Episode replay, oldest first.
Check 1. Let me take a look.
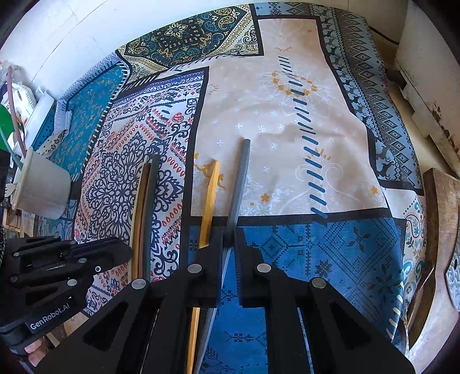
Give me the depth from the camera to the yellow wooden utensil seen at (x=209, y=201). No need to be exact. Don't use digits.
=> Five inches.
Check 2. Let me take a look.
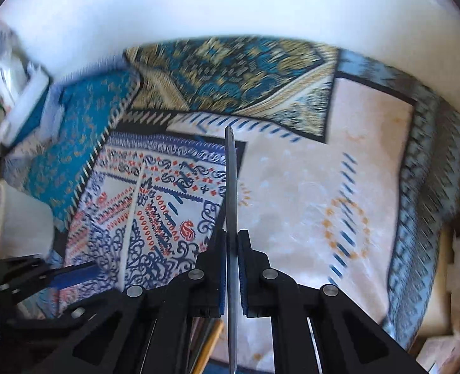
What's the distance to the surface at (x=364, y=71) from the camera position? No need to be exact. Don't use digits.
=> Five inches.
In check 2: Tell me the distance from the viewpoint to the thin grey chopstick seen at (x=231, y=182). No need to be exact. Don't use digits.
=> Five inches.
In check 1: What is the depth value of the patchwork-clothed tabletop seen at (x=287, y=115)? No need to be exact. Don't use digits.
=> Six inches.
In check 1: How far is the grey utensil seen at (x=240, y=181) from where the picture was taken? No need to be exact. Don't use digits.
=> Five inches.
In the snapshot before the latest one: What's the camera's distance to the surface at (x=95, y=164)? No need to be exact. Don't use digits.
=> Seven inches.
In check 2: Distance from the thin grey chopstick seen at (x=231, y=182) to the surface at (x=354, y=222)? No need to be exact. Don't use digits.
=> Four inches.
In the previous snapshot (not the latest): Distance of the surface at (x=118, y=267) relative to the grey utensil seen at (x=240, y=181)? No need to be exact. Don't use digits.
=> Six inches.
